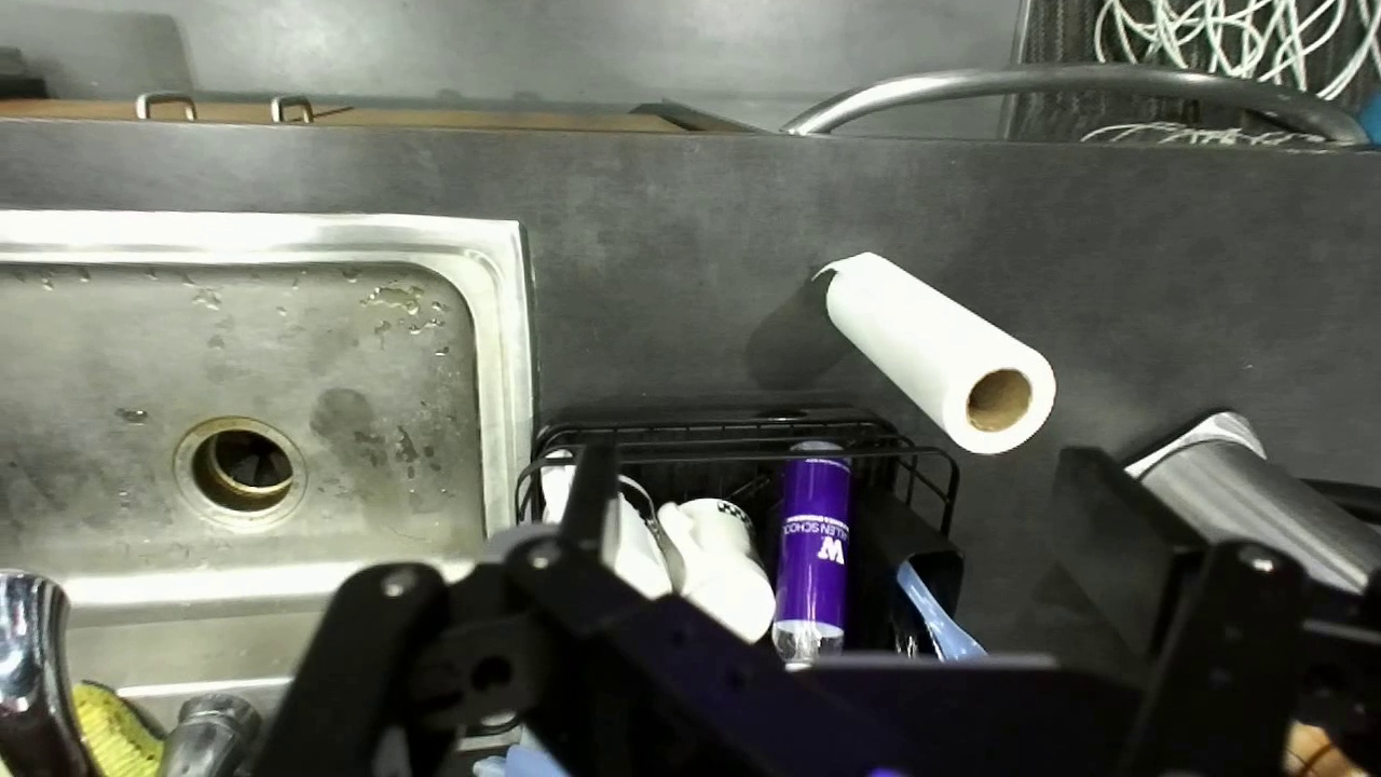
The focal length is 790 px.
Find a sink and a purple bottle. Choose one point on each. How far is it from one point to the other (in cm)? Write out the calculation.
Sink: pixel (508, 367), depth ~ 59.0 cm
Purple bottle: pixel (815, 551), depth ~ 53.1 cm
Difference in the image plane ~ 25.3 cm
Depth difference = 59.0 - 53.1 = 5.9 cm
Straight-line distance = sqrt(difference in the image plane**2 + depth difference**2) = sqrt(25.3**2 + 5.9**2) = 26.0 cm
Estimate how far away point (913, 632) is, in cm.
55.6
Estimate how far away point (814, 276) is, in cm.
60.5
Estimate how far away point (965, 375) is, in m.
0.434
